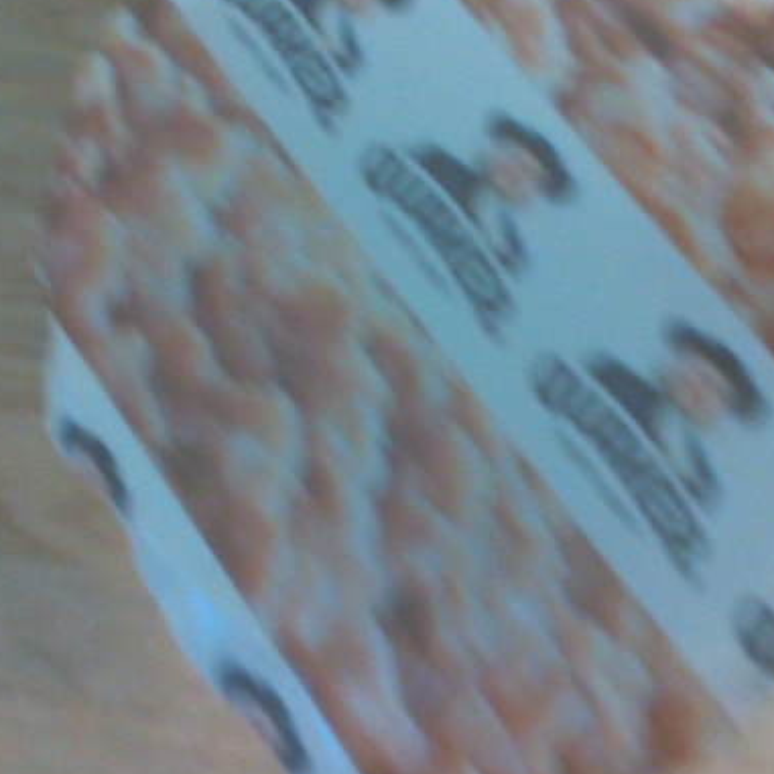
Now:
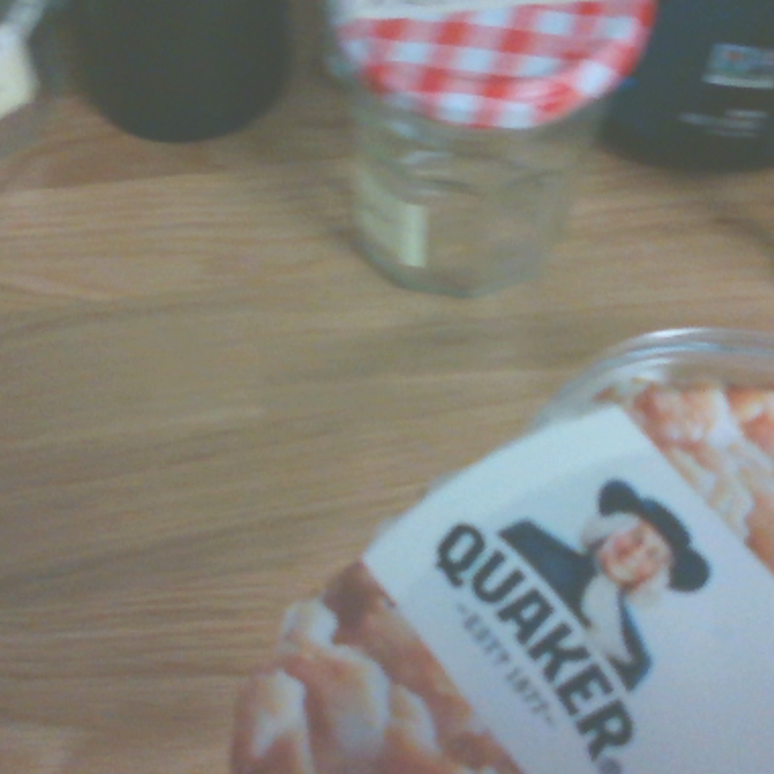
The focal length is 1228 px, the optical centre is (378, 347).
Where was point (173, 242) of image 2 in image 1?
out of view
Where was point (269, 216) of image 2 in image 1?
out of view
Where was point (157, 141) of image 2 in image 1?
out of view
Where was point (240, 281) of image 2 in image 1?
out of view
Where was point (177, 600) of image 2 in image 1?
out of view
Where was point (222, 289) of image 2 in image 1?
out of view
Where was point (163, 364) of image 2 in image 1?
out of view
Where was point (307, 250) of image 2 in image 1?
out of view
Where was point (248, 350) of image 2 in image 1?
out of view
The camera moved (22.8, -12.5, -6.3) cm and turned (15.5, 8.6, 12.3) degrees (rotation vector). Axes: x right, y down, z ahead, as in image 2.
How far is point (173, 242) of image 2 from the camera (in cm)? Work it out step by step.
Match in image 1: out of view, so can't triangulate
Depth ≈ 47.2 cm
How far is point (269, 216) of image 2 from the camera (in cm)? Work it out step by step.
Match in image 1: out of view, so can't triangulate
Depth ≈ 48.0 cm
